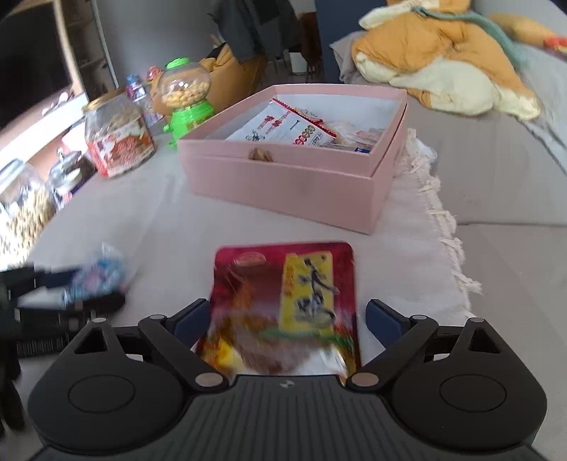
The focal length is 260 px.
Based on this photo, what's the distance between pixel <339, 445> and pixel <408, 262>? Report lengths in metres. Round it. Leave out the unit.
0.16
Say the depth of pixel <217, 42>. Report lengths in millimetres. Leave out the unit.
2761
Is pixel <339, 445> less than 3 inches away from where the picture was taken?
yep
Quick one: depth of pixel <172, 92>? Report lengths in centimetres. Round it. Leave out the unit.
32
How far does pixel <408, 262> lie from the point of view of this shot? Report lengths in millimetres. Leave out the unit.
174
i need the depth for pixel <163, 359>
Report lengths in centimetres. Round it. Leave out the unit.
6
